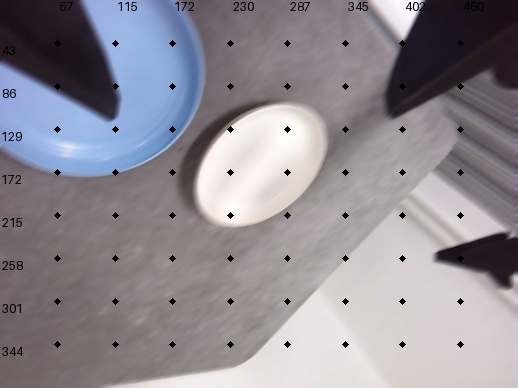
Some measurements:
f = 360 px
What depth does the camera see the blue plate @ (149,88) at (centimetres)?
About 36.6cm.
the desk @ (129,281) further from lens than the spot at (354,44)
yes
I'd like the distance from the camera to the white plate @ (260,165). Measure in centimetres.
51.0cm from the camera.
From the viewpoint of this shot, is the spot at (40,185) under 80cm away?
yes
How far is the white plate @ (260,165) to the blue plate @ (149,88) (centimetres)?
Around 19.5cm, point to point.
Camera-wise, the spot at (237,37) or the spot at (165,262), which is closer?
The spot at (237,37) is the nearer one.
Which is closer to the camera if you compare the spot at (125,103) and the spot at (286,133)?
The nearer one is the spot at (125,103).
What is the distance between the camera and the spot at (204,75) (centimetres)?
Somewhere near 39.2cm.
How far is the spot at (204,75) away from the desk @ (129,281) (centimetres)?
The distance is about 33.2cm.
